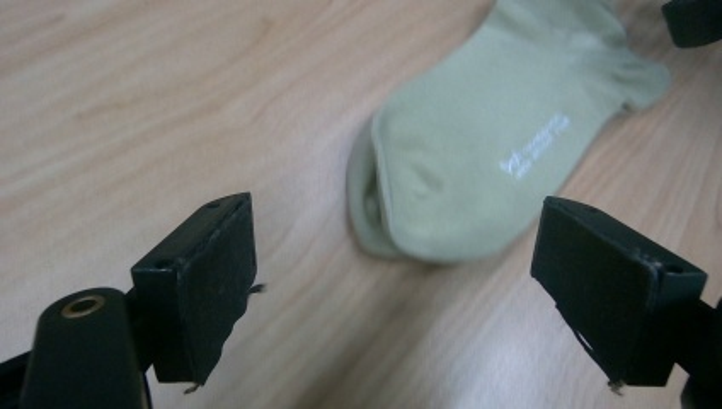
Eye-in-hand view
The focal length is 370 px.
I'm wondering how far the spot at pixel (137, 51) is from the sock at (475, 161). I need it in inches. Roughly 6.5 inches in a straight line.
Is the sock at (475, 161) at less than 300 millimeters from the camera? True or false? True
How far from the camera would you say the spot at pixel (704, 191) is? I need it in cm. Its depth is about 17.3 centimeters.
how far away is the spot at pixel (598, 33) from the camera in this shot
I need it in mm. 211 millimeters, roughly.
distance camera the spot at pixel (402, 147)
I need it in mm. I'd say 164 millimeters.
